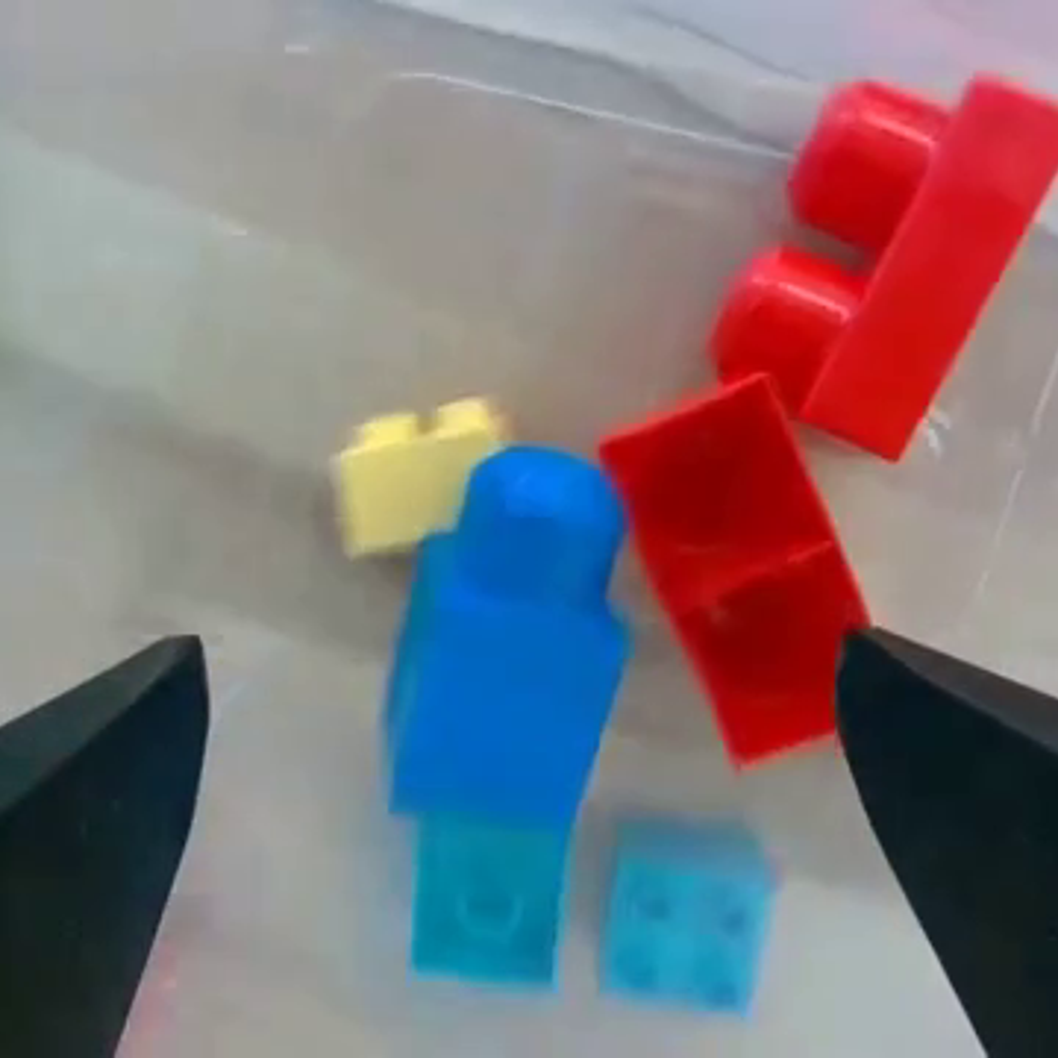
Quick one: tapping the light blue block at (x=495, y=868) to move it nearer the red block at (x=736, y=533). left or right side, as seen in the image? -> Left
Scanning the photo from top to bottom, which of the light blue block at (x=495, y=868) or the red block at (x=736, y=533) would you reach last? -> The light blue block
Name the side of the light blue block at (x=495, y=868) where the red block at (x=736, y=533) is, left or right. -> Right
